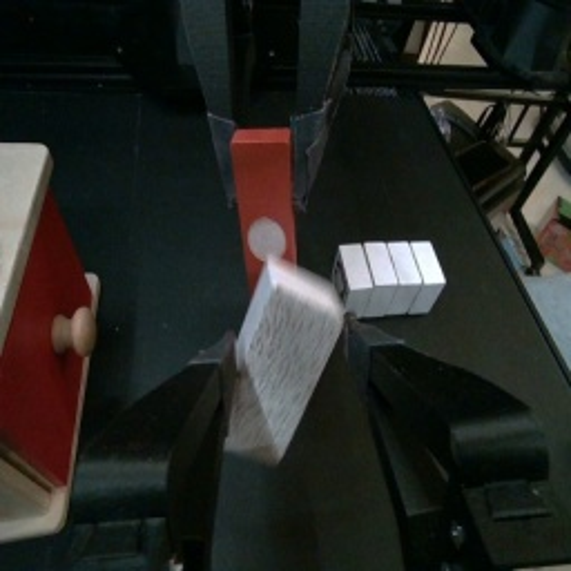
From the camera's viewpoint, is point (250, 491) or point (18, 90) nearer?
point (250, 491)

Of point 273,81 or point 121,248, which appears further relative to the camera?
point 273,81

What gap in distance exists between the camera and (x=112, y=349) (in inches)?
11.74

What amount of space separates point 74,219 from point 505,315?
0.452m

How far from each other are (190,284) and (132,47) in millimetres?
296

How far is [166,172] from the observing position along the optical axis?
399mm

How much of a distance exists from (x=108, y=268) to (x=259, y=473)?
0.669 ft

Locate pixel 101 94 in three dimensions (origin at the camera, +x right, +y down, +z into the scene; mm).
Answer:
(-240, -188, 450)

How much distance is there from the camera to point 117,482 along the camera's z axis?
0.069 m

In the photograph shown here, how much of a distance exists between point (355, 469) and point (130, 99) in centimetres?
42.7

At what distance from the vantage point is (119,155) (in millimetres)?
403

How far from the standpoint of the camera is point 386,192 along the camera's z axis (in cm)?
42.8

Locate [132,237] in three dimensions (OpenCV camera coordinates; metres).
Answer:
(-0.156, -0.038, 0.353)

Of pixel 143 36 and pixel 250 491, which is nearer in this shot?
pixel 250 491

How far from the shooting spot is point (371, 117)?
1.628 feet

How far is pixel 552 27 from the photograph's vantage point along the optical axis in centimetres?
50.8

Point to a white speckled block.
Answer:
(286, 360)

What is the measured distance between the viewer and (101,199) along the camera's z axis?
370 millimetres
